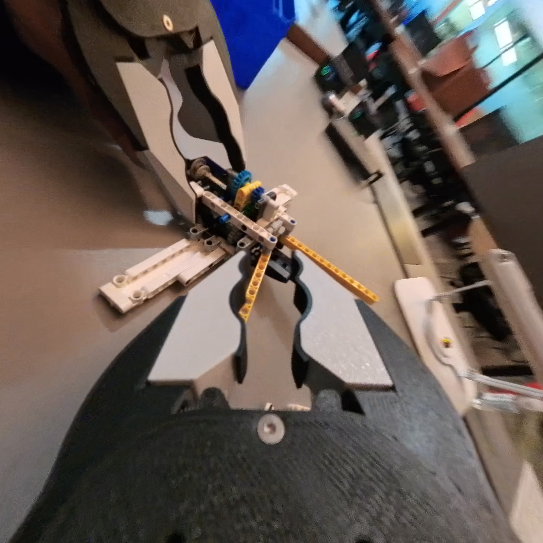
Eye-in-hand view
I need to know: is the spot at pixel column 155, row 96 over 9.9 inches from the camera? Answer: No
Camera-to-blue bin located at column 252, row 38 range? Use inches. Tell me briefly. Answer: About 10.8 inches.
Camera-to-spot at pixel column 212, row 523 range? Use inches. Tell me briefly. Answer: Close to 1.5 inches.
